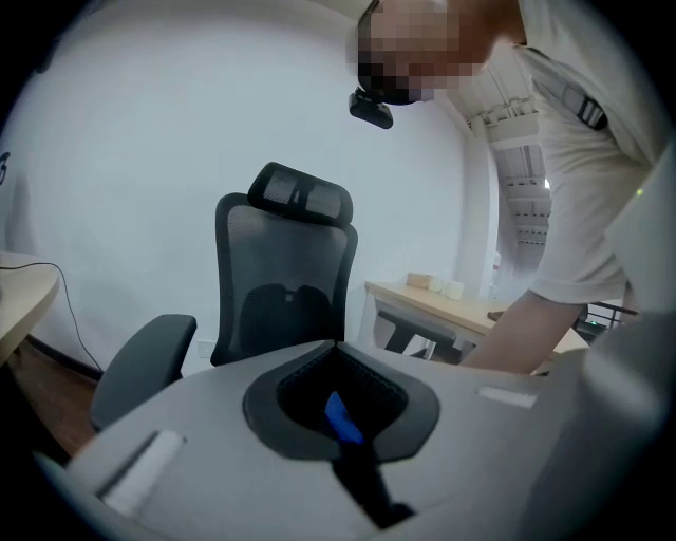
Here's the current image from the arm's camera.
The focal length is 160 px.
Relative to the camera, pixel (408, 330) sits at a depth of 421 millimetres.
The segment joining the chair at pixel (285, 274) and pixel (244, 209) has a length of 219 millimetres.
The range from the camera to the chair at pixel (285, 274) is 464 millimetres.
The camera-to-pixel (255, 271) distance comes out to 419 millimetres.
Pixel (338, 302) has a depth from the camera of 558 millimetres.
